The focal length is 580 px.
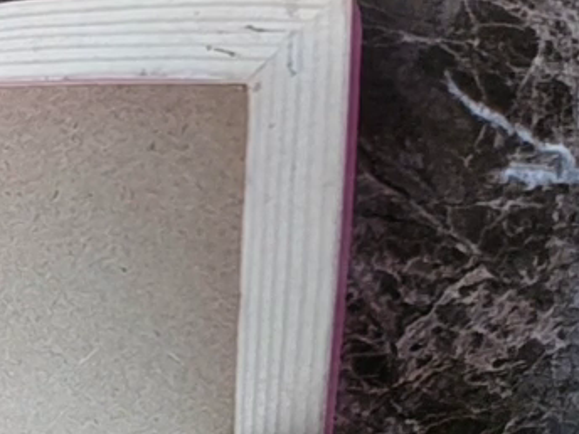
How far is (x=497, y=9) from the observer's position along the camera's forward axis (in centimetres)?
9.0

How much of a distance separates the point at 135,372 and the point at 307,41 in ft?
0.222

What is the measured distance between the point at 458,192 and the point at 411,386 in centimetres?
3.6

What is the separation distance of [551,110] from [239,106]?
54 mm

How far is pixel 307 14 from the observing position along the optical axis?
0.082 meters

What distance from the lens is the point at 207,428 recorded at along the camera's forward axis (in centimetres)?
10.4

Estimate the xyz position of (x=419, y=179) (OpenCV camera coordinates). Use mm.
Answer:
(22, -6, 96)

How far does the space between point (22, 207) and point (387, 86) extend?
72 millimetres

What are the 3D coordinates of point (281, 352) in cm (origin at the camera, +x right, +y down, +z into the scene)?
(-0.1, 2.2, 9.1)

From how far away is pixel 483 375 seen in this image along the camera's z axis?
0.098 m

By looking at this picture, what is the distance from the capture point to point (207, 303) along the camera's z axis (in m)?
0.102

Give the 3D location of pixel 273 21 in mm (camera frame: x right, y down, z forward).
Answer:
(-2, -29, 82)

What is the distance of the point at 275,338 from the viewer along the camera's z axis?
9.1 centimetres

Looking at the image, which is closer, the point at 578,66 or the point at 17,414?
the point at 578,66

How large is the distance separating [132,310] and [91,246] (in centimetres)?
1.4

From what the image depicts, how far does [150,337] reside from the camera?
0.339 feet

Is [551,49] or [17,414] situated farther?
[17,414]

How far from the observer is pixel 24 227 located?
104 mm

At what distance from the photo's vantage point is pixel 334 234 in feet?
0.287

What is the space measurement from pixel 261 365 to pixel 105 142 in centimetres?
4.9
